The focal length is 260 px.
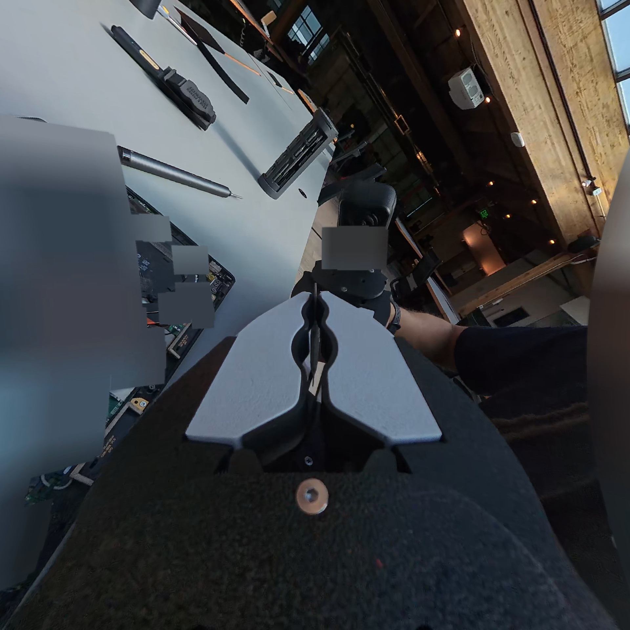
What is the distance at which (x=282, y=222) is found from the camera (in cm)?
54.7

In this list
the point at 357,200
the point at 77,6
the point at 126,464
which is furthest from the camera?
the point at 77,6

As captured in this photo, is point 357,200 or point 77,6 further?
point 77,6

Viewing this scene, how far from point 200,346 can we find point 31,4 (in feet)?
1.518

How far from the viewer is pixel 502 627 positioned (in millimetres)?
36

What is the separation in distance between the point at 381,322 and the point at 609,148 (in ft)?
20.641

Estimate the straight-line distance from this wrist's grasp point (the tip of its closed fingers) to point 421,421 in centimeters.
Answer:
8.9

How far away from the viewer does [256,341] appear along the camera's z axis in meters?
0.093

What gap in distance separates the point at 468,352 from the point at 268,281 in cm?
31.5

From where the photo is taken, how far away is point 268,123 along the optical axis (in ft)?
3.055

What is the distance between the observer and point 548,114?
3903 mm

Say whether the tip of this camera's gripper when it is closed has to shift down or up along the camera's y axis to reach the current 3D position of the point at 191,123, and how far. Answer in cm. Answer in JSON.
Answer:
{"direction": "up", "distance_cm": 32.9}

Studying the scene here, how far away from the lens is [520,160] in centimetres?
492.1

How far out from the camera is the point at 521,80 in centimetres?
370.9

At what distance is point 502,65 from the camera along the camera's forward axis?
3.629 m

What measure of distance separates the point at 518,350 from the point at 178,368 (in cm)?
40.0

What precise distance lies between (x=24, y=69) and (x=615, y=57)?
20.434ft

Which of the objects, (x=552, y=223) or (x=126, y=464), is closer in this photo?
(x=126, y=464)

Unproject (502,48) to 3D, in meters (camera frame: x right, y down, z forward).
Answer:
(2.504, -3.561, 3.535)

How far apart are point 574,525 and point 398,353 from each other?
0.249 metres

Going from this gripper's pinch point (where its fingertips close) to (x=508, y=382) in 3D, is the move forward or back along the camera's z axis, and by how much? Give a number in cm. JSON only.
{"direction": "forward", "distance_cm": 19.9}

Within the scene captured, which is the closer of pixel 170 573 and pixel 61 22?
pixel 170 573

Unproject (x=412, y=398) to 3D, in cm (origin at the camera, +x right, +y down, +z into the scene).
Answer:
(2.7, 2.3, 7.2)

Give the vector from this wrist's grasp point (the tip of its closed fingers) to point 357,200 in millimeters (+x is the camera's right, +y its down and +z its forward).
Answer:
(33, -78, 61)

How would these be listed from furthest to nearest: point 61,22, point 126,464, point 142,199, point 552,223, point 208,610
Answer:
1. point 552,223
2. point 61,22
3. point 142,199
4. point 126,464
5. point 208,610

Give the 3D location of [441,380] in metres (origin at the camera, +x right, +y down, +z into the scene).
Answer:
(0.037, 0.019, 0.078)

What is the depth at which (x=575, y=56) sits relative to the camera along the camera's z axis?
349.2 centimetres
